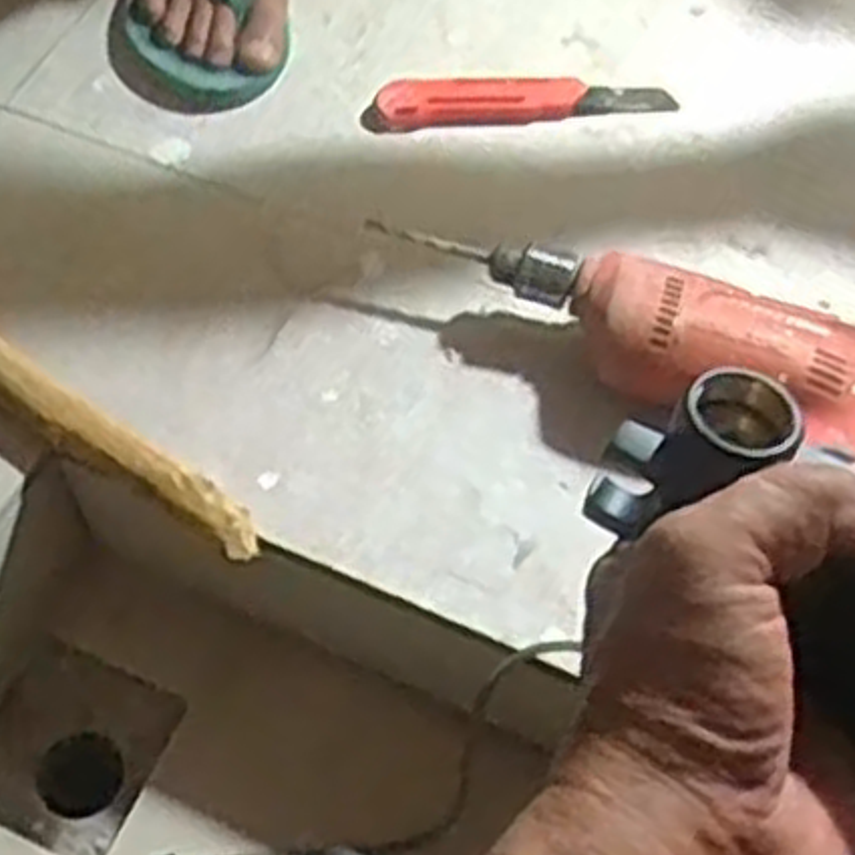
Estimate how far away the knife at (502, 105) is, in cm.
86.8
